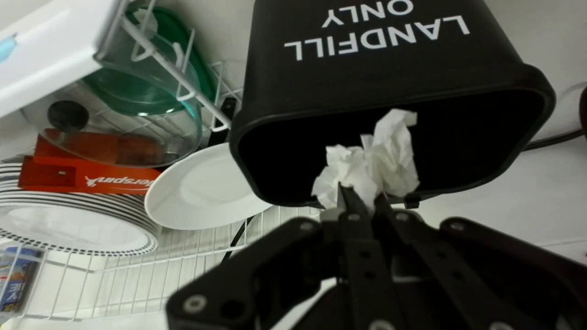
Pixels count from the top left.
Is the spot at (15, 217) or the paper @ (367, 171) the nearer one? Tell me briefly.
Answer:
It's the paper @ (367, 171).
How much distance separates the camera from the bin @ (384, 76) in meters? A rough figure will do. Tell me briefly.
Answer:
0.18 meters.
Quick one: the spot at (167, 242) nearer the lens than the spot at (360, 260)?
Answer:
no
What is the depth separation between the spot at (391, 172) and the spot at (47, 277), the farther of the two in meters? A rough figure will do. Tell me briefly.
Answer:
The spot at (47, 277) sits 0.54 meters further back.
